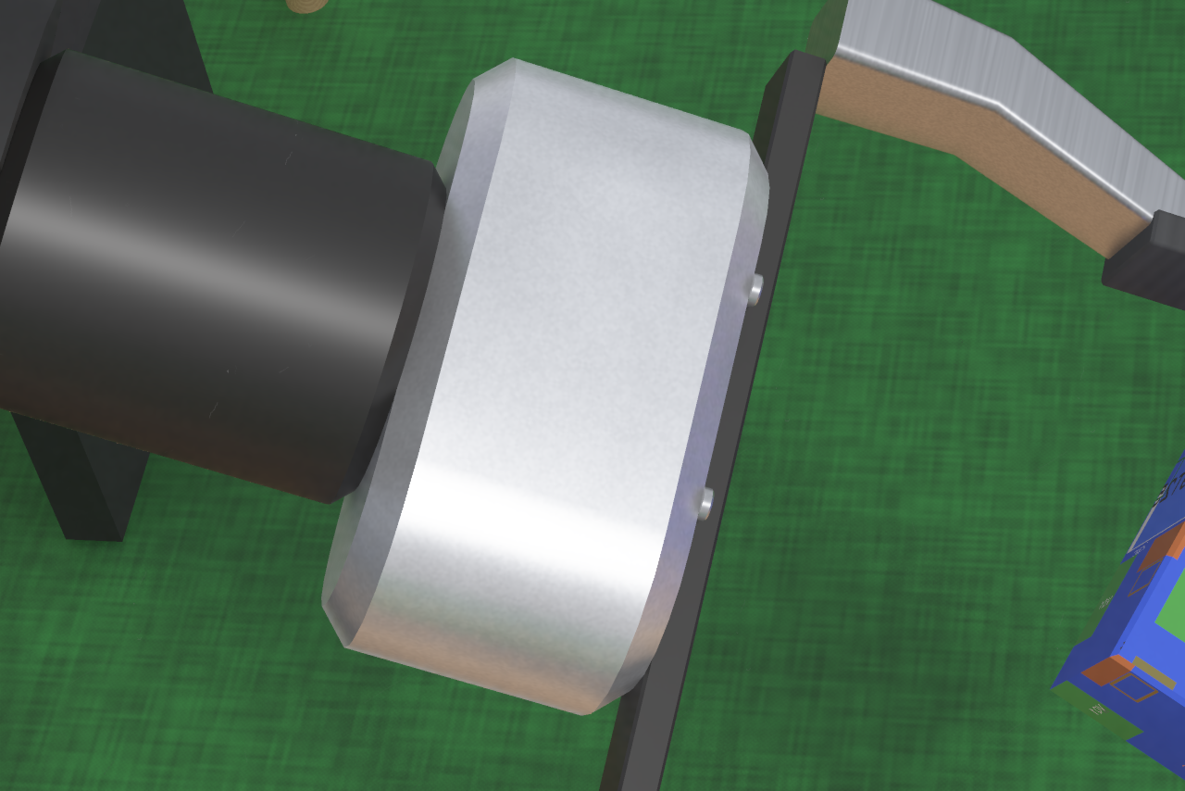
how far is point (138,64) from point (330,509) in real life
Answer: About 10.5 in apart.
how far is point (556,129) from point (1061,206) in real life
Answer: About 3.6 in apart.
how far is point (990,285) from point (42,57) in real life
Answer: About 54.8 in apart.
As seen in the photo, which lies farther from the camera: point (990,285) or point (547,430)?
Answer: The more distant is point (990,285).
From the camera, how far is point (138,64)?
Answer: 70.8 in from the camera.
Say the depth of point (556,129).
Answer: It's 18.8 in away.
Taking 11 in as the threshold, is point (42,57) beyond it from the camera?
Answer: Yes.
